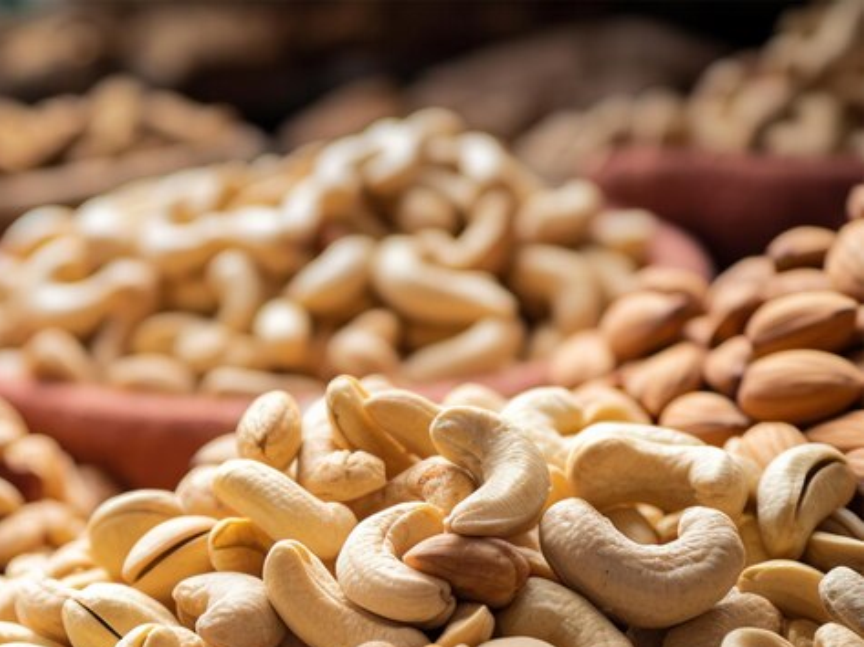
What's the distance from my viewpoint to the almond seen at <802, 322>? It's 40.8 cm away.
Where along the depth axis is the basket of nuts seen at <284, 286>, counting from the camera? Maybe 54.6 cm.
